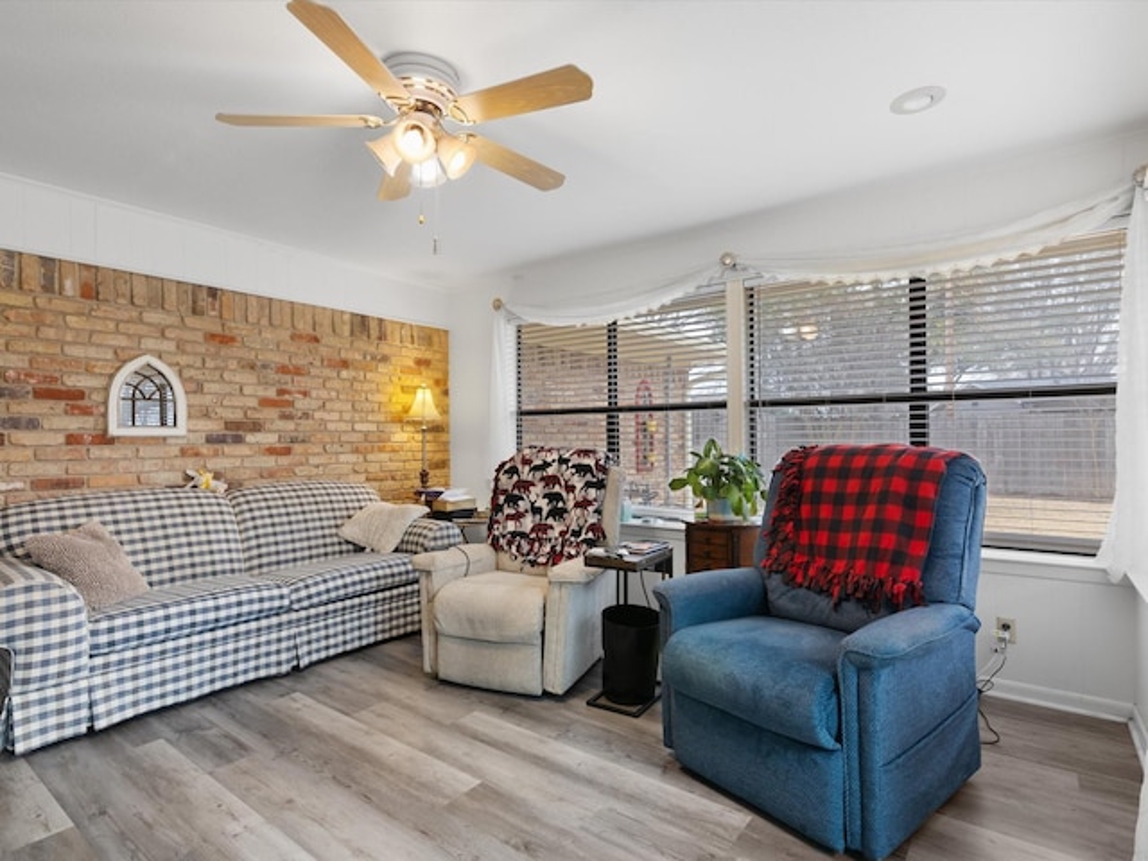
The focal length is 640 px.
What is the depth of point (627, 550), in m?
2.971
